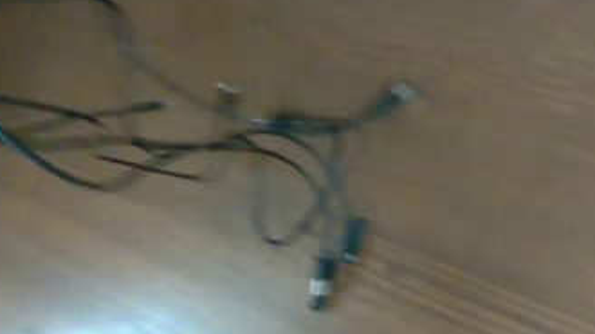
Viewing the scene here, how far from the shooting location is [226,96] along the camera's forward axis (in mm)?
567

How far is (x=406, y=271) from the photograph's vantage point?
44.6 cm

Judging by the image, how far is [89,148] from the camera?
0.658 meters

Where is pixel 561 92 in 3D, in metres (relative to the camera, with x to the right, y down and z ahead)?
(0.189, -0.053, 0.405)

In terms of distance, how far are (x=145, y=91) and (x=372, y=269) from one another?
0.316m

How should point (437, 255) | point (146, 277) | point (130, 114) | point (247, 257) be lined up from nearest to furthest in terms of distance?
1. point (437, 255)
2. point (247, 257)
3. point (146, 277)
4. point (130, 114)

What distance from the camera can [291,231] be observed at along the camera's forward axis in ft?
1.660

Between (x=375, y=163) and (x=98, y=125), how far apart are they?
33.7cm

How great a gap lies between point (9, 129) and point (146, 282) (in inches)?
11.76

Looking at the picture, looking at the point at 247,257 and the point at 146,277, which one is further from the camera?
the point at 146,277

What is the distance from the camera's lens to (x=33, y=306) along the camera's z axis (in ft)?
2.191

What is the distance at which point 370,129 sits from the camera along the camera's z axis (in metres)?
0.481

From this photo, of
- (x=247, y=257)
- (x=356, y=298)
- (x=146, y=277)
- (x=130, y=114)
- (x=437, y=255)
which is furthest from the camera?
(x=130, y=114)

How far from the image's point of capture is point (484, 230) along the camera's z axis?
0.419 meters

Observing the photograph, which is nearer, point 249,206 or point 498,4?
point 498,4

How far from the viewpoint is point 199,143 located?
1.890 ft

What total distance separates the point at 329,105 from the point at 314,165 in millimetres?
53

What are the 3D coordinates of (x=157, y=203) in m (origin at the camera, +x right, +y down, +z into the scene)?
(-0.137, 0.036, 0.593)

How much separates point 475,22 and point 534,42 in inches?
1.95

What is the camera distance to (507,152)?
419 mm

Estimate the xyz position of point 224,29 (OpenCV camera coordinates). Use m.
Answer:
(-0.070, -0.133, 0.582)

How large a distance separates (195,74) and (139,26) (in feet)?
0.346

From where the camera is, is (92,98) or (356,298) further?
(92,98)
